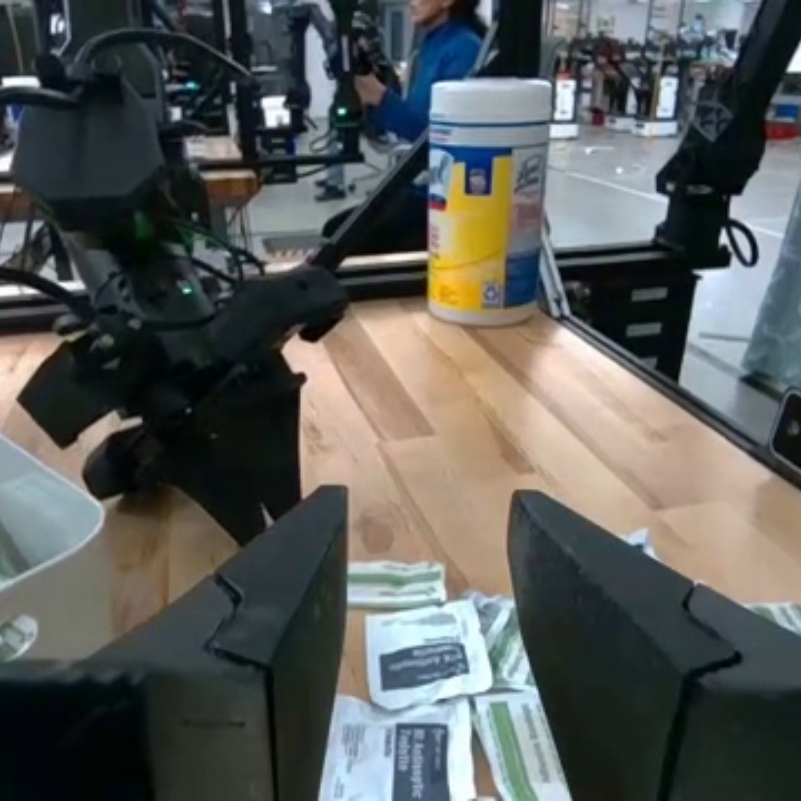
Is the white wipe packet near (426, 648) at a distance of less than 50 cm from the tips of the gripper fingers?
Yes.

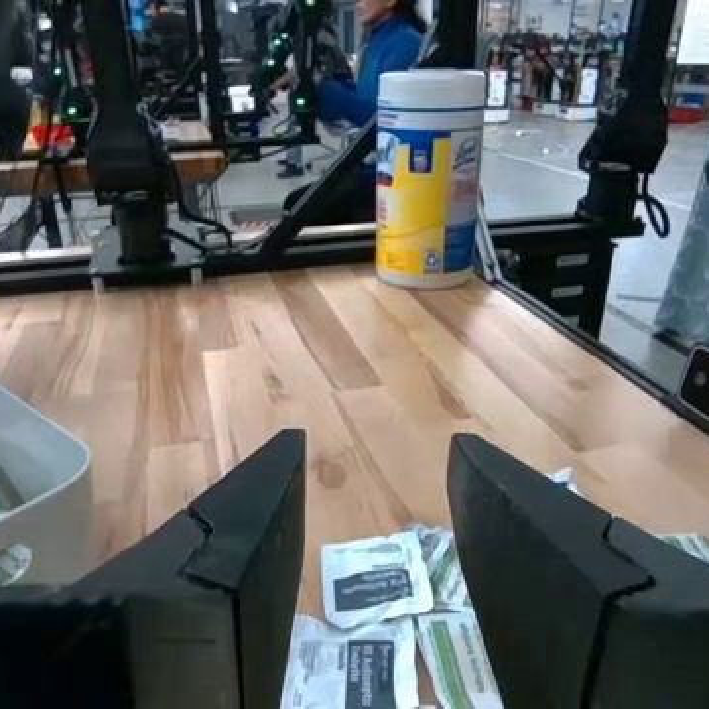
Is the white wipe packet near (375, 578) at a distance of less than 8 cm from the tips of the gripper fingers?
No.

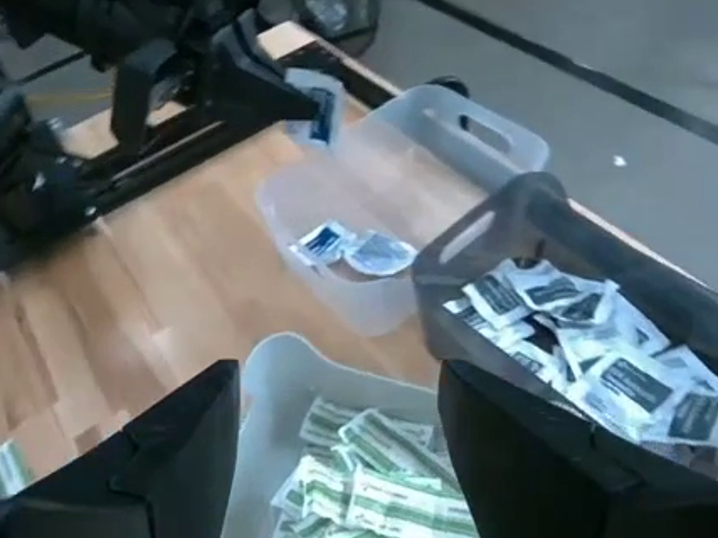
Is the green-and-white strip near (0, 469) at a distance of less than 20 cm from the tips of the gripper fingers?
No.

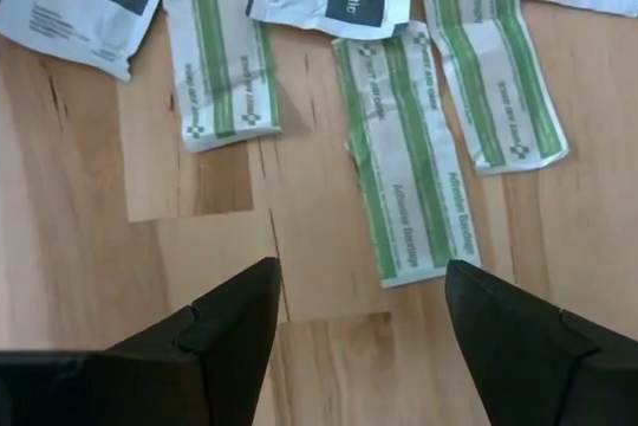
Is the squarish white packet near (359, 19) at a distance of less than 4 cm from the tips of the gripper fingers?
No.

